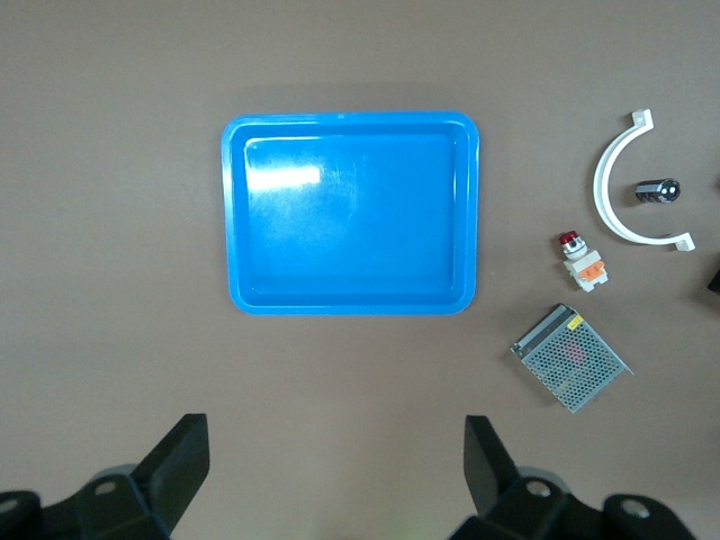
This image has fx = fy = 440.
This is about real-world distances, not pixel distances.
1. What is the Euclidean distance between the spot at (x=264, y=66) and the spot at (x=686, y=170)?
About 584 millimetres
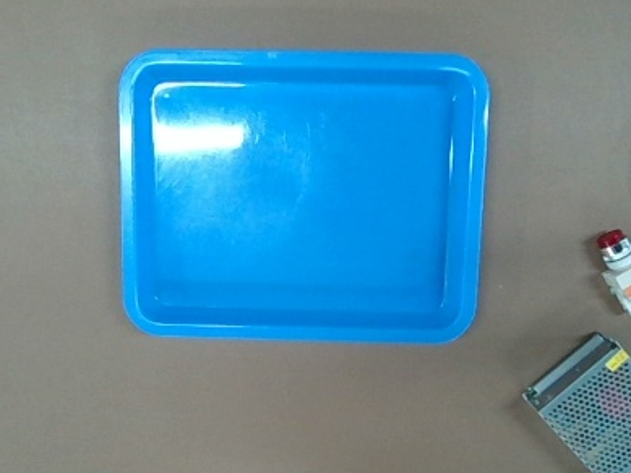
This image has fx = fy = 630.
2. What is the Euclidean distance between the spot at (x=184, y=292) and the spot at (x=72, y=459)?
About 216 millimetres
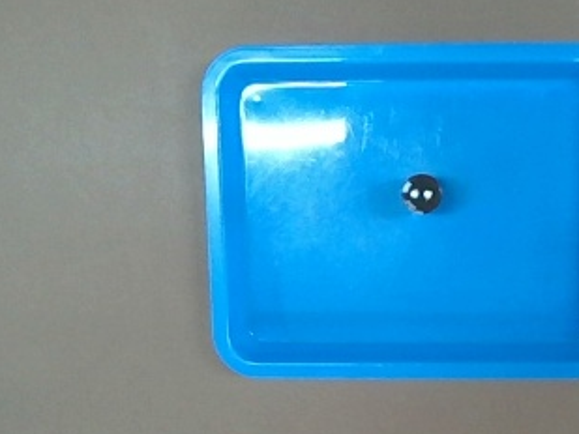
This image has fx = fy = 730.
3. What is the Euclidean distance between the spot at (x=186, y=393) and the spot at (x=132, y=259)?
About 125 millimetres
